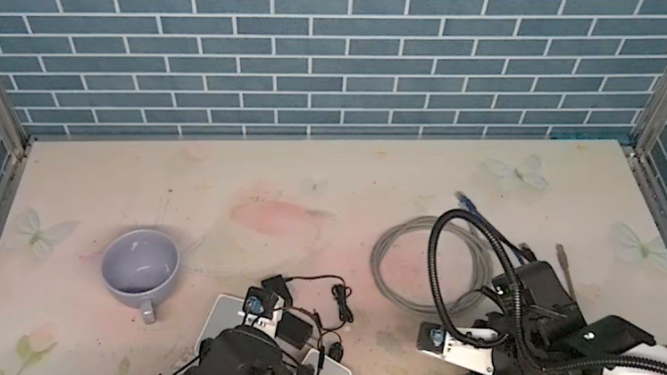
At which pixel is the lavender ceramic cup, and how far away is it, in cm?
(138, 265), 102.8 cm
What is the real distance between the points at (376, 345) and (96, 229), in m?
0.50
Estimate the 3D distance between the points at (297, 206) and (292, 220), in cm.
3.3
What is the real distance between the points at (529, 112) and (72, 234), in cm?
85.4
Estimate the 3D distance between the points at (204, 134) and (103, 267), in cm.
38.8
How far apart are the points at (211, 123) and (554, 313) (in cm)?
77.9
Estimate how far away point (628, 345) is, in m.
0.60
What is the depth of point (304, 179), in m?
1.18
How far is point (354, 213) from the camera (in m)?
1.14
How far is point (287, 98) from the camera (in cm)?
120.8
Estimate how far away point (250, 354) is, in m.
0.62
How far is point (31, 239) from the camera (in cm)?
109.5
